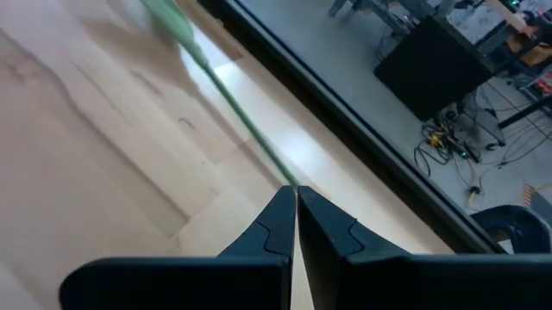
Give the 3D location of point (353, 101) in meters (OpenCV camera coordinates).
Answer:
(0.541, -0.349, 1.916)

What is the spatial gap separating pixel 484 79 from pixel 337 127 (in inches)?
85.65

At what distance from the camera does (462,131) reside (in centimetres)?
242.5

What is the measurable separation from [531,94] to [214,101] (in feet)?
13.10

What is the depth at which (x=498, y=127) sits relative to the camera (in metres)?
2.62

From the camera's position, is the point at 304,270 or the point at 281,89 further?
the point at 281,89

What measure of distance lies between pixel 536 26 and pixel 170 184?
3.01m

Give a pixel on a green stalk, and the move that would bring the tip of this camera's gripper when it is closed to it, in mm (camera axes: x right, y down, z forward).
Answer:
(244, 121), offset (-29, -37, 62)

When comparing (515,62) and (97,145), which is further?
(515,62)

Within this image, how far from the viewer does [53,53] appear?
143mm

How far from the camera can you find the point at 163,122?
0.495 feet

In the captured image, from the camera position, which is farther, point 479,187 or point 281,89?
point 479,187

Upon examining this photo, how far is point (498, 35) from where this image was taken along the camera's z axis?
199.3cm

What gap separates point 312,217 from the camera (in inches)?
3.15

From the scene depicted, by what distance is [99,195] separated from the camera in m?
0.12

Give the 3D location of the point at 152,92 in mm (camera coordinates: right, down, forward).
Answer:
(-69, -34, 158)

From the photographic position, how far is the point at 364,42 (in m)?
2.54

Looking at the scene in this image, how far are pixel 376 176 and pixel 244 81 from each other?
0.395 feet
